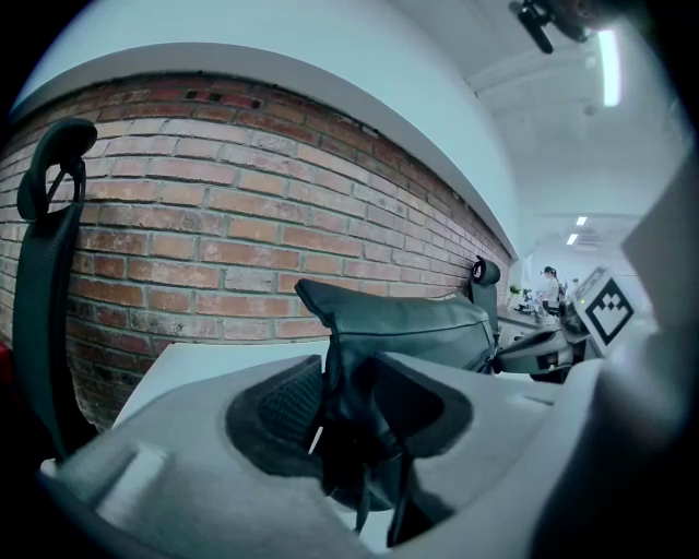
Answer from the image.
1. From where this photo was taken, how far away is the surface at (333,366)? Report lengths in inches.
Approximately 3.8 inches.
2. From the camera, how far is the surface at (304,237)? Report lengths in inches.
Approximately 15.7 inches.
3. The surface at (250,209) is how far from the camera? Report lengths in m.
Approximately 0.326 meters.
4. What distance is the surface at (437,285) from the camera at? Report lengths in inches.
Approximately 28.5 inches.
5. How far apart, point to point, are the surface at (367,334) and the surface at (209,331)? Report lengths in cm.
Approximately 39.4 centimeters.
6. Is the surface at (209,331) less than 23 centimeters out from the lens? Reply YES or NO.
NO.
